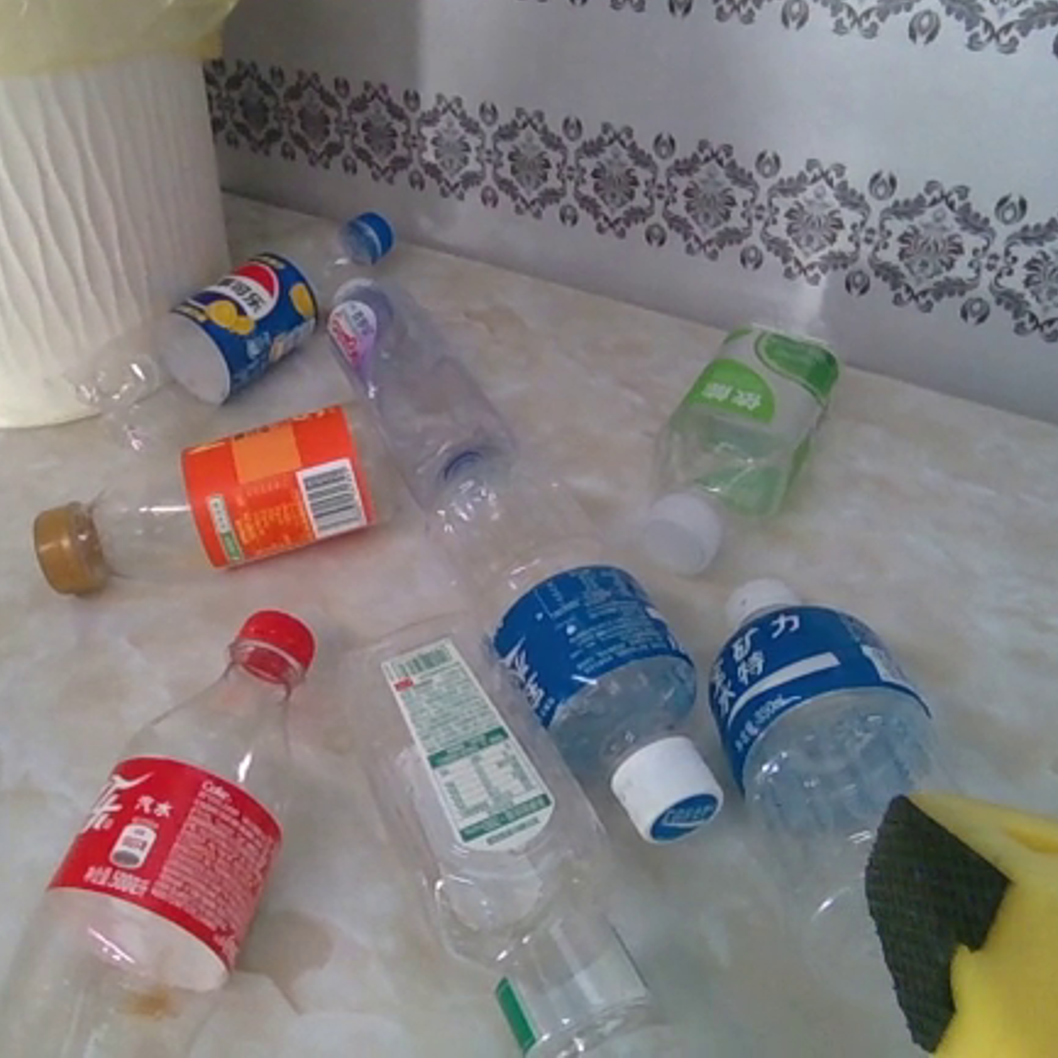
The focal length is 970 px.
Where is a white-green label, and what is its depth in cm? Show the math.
Pixel: (494, 800)
Opposite edges: (428, 766), (507, 727)
Apparent span = √((507 - 428)² + (766 - 727)²) = 88 px
True span ≈ 2.8 cm
Distance = focal length × true span / apparent span = 970 × 2.8 / 88 = 30.9 cm
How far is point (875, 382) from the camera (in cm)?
52.4
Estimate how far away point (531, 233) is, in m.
0.637
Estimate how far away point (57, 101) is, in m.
0.443
